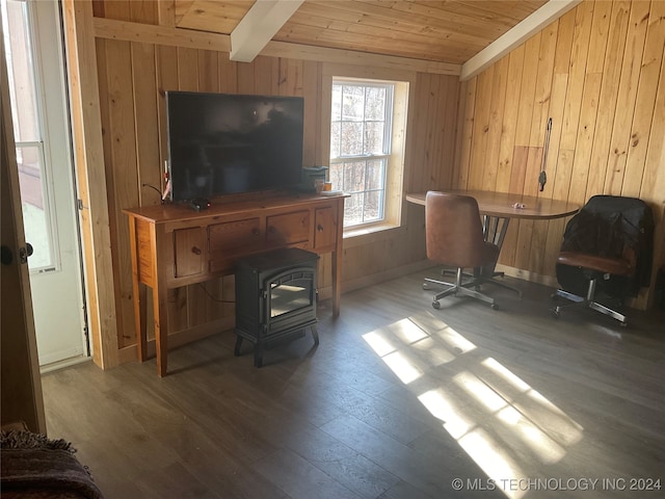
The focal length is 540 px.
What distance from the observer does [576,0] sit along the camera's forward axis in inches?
171

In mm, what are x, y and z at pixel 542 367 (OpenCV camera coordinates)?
(1283, 719, 3264)

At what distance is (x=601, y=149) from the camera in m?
4.47

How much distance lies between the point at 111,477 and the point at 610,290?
384cm

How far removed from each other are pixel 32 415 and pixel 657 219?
4365 mm

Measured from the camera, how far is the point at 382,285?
479 cm

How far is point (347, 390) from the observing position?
293 centimetres

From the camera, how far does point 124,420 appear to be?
260cm

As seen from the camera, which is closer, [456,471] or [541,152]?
[456,471]

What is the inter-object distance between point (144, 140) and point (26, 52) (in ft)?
2.32

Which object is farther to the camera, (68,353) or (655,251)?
(655,251)

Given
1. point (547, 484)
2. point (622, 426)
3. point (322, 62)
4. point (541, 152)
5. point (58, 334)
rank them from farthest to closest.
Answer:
point (541, 152)
point (322, 62)
point (58, 334)
point (622, 426)
point (547, 484)

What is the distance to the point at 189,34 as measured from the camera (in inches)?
123

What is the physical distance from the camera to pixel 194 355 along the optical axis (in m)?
3.32

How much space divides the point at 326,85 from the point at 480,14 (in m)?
1.37

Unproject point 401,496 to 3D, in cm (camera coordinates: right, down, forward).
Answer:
(27, 98, 213)

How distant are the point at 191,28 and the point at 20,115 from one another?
1054 millimetres

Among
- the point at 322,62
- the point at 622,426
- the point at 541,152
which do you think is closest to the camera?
the point at 622,426

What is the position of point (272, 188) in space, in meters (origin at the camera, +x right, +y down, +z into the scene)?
(-0.40, -0.41, 3.60)

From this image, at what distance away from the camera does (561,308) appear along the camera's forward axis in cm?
411

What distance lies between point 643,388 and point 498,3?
116 inches

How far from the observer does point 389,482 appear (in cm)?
220

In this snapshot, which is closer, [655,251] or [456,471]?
[456,471]
